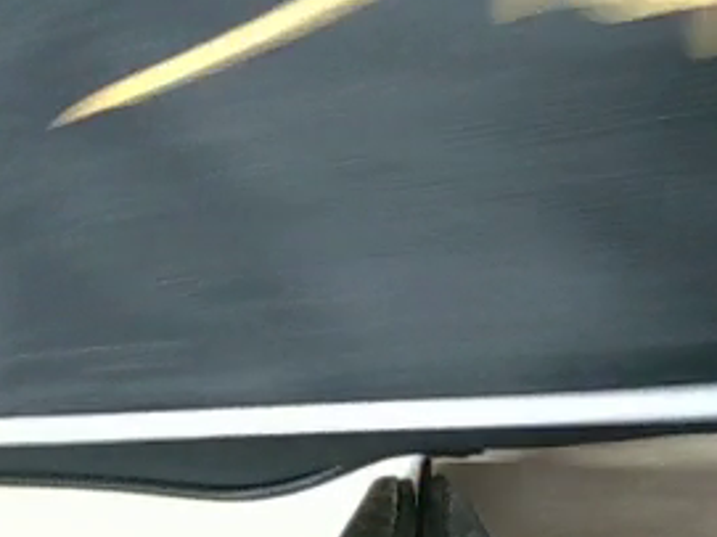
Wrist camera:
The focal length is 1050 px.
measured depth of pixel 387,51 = 0.14 m.
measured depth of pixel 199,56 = 0.15 m.
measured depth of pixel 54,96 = 0.16 m.
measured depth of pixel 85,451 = 0.16 m.
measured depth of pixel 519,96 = 0.13 m.
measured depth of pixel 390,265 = 0.14 m.
